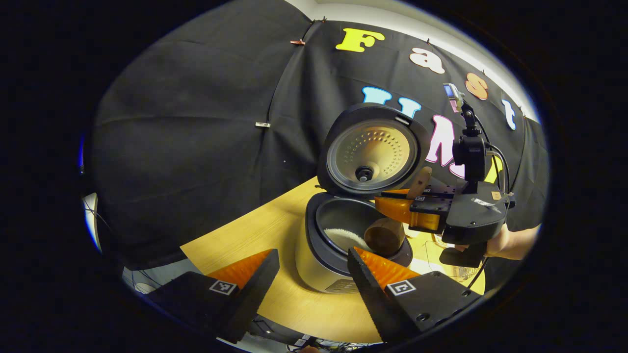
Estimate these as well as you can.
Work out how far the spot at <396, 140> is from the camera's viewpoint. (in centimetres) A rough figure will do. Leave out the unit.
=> 29
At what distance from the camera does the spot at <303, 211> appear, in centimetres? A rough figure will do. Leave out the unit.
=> 54
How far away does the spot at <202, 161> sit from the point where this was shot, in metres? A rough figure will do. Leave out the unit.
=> 0.60
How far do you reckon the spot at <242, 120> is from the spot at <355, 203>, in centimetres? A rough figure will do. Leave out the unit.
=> 73
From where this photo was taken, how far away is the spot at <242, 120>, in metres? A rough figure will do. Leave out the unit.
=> 0.71
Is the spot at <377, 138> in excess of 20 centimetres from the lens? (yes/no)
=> yes
